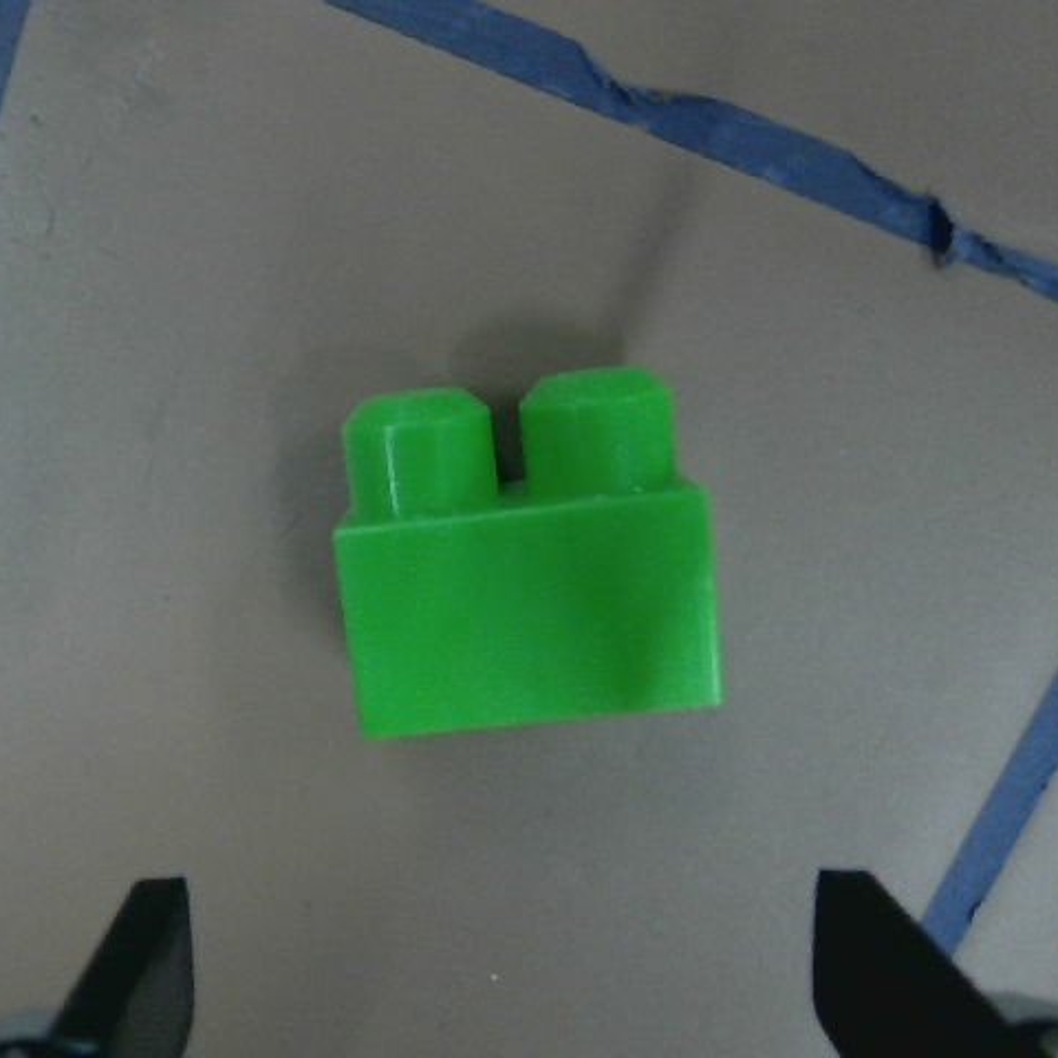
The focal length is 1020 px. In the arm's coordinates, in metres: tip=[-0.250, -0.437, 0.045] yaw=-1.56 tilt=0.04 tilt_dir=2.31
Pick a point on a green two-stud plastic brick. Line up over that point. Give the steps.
Green two-stud plastic brick: pixel (545, 596)
Going straight down, the gripper lands at: (489, 783)
Error right in the image ≈ 0.009 m
Error up in the image ≈ 0.045 m
Image right, in the arm's axes = (cos(yaw), sin(yaw)) = (cos(-1.56), sin(-1.56)) = (0.011, -1.000)
Image up, in the arm's axes = (-sin(yaw), cos(yaw)) = (1.000, 0.011)
Move = error right · image right + error up · image up = 0.009 · (0.011, -1.000) + 0.045 · (1.000, 0.011) = (0.045, -0.009) m
Goal = tip + move = (-0.250, -0.437) + (0.045, -0.009) = (-0.205, -0.446) m
Distance to move = √(0.045² + (-0.009)²) = 0.046 m
Already lined up (within 0.02 m)? 0.046 ≥ 0.02, so no
